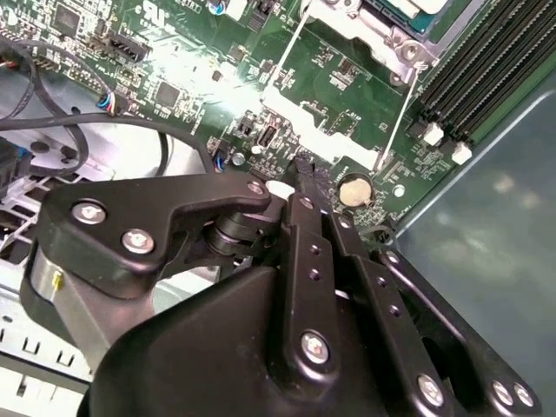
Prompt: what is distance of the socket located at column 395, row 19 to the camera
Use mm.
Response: Around 159 millimeters

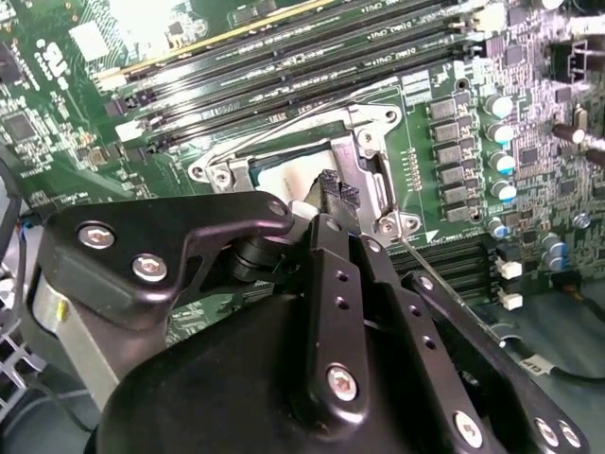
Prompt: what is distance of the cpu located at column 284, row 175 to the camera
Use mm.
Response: Around 172 millimeters

